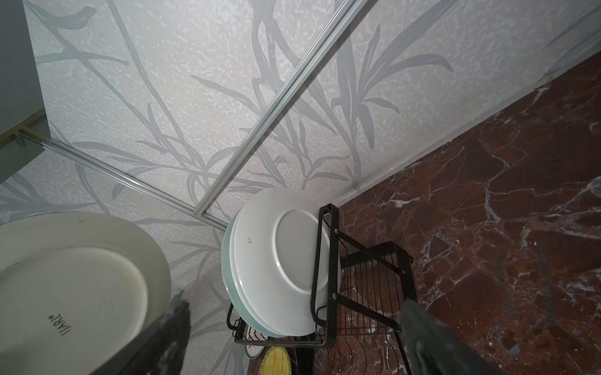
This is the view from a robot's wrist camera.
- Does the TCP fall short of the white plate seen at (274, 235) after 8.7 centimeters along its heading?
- yes
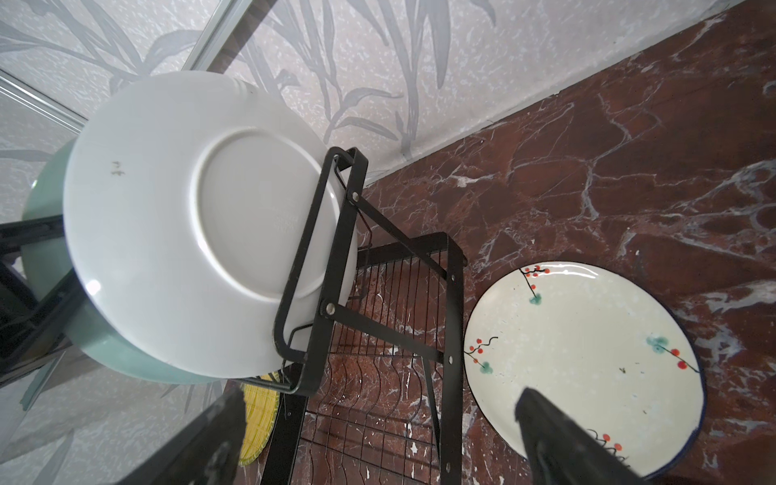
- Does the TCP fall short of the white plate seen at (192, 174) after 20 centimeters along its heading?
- no
